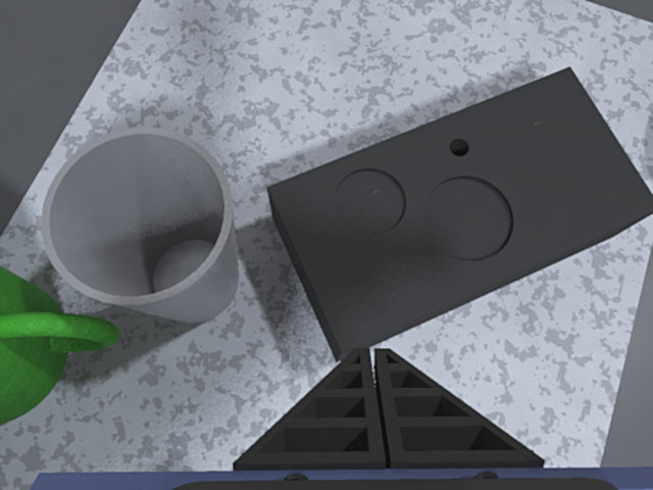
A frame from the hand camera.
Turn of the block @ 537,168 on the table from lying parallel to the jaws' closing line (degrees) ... 23 deg
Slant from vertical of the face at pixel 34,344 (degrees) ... 1 deg
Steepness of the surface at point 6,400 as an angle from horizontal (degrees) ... 89 deg
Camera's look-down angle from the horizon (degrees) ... 73 deg
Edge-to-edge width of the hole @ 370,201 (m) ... 0.036 m
